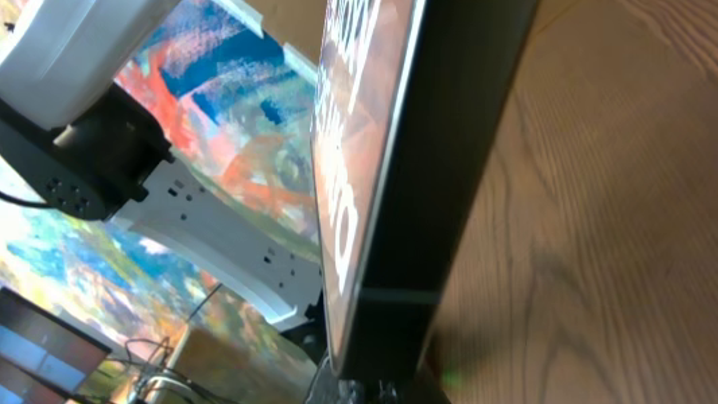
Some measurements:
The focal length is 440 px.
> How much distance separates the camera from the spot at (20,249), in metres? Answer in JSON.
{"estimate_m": 1.47}
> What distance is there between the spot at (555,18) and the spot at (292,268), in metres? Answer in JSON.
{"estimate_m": 0.66}
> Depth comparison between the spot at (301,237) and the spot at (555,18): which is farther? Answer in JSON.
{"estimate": "spot at (301,237)"}
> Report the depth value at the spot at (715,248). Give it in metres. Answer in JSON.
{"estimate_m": 0.33}
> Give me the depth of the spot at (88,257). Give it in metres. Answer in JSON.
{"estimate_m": 1.44}
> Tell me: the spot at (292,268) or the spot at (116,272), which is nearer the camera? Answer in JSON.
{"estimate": "spot at (292,268)"}
